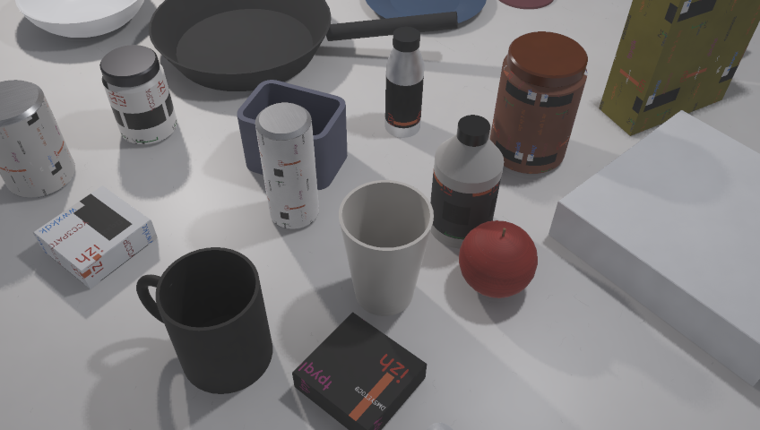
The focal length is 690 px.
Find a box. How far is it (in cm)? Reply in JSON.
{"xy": [96, 236], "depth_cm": 68.7}
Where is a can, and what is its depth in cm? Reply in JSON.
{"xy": [31, 142], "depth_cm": 70.8}
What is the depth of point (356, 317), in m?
0.629
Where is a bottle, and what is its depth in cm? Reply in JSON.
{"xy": [404, 83], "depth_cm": 77.3}
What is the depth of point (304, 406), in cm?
60.0
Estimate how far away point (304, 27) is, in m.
0.982
